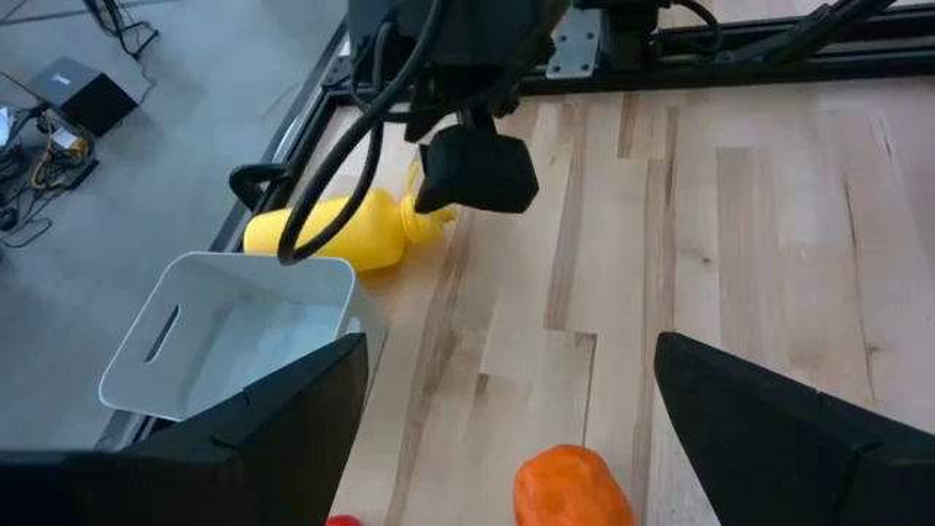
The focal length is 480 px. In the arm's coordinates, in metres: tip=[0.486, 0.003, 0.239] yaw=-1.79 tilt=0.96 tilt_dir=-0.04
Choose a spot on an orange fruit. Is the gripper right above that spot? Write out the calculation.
Orange fruit: at (574, 484)
Where the gripper would land: (576, 484)
Gap right in the picture ≈ 0.000 m
Gap up in the picture ≈ 0.000 m
Picture right, in the arm's axes = (cos(yaw), sin(yaw)) = (cos(-1.79), sin(-1.79)) = (-0.217, -0.976)
Picture up, in the arm's axes = (-sin(yaw), cos(yaw)) = (0.976, -0.217)
Move = gap right * picture right + gap up * picture up = 0.000 * (-0.217, -0.976) + 0.000 * (0.976, -0.217) = (0.000, 0.000) m
Goal = tip + move = (0.486, 0.003) + (0.000, 0.000) = (0.486, 0.003) m
Distance to move = sqrt(0.000^2 + 0.000^2) = 0.000 m
Lined up (within 0.02 m)? 0.000 < 0.02, so yes
